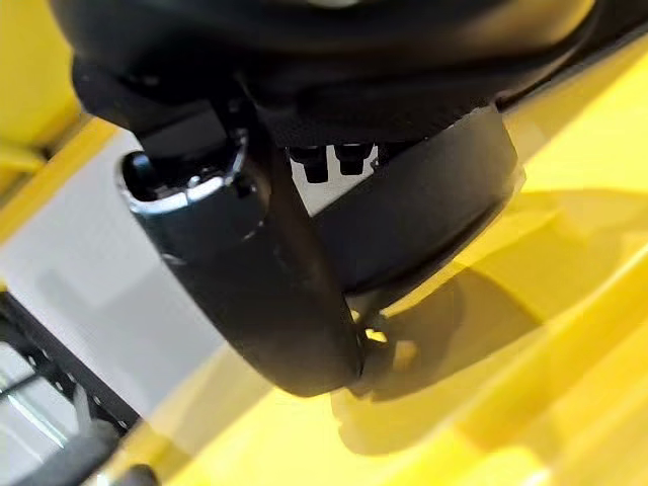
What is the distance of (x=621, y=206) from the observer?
0.100 meters

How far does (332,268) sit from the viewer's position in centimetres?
7.6

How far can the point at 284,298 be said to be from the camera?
0.211 feet

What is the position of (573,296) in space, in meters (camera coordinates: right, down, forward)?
(0.072, 0.013, 0.088)

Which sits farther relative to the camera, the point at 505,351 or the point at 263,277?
the point at 505,351

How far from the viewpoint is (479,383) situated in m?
0.087

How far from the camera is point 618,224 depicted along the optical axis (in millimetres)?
96

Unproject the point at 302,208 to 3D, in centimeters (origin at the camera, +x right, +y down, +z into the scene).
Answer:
(-0.5, -1.0, 6.6)

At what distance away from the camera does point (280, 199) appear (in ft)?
0.190

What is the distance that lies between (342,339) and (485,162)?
66 millimetres

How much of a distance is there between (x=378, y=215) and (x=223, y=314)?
50mm

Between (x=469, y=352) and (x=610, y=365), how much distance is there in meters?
0.033

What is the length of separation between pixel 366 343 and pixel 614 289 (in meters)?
0.075

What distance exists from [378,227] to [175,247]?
5.5cm

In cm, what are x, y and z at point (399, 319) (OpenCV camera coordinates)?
(2.9, 2.5, 11.7)

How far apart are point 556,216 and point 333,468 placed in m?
0.116

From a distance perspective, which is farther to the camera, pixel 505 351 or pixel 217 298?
pixel 505 351

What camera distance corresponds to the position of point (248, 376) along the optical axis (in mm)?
146

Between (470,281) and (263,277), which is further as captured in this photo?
(470,281)

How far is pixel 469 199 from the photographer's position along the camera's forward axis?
91mm

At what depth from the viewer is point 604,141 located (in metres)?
0.126
